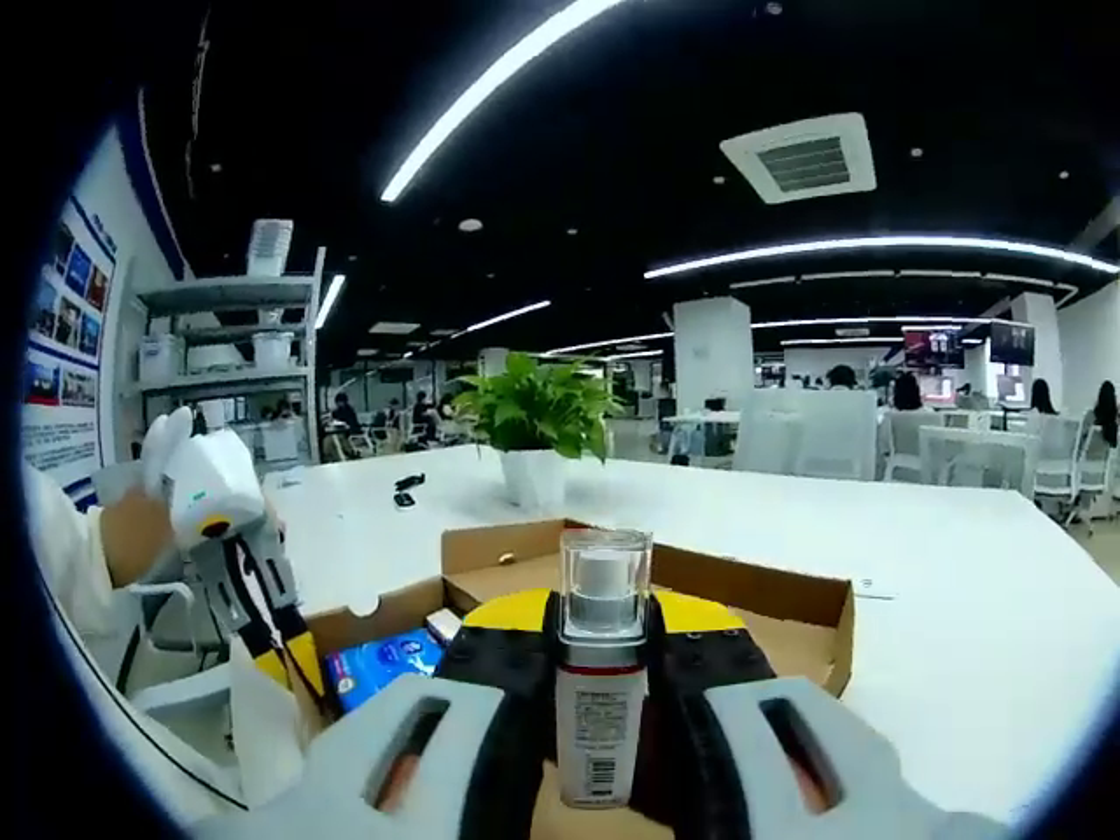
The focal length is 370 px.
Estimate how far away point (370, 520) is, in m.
0.686
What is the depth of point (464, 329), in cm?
522.2
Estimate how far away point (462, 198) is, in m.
2.558
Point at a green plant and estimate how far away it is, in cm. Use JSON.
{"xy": [534, 406], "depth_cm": 75.2}
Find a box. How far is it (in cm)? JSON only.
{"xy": [798, 616], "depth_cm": 23.0}
